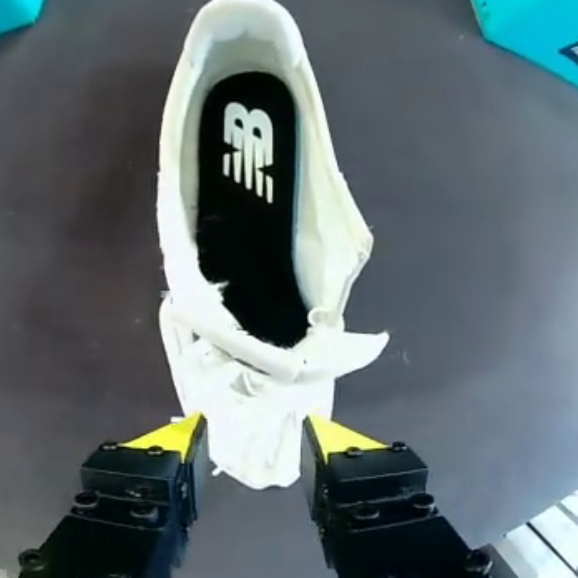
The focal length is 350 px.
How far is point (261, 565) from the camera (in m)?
0.293
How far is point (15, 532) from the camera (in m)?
0.266
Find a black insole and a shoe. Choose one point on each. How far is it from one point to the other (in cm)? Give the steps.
Black insole: pixel (249, 137), depth: about 18.6 cm
Shoe: pixel (263, 235), depth: about 19.8 cm
Difference in the image plane: about 5.6 cm
Depth difference = 19.8 - 18.6 = 1.2 cm
Straight-line distance = sqrt(difference in the image plane^2 + depth difference^2) = sqrt(5.6^2 + 1.2^2) = 5.7 cm
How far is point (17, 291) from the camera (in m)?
0.227
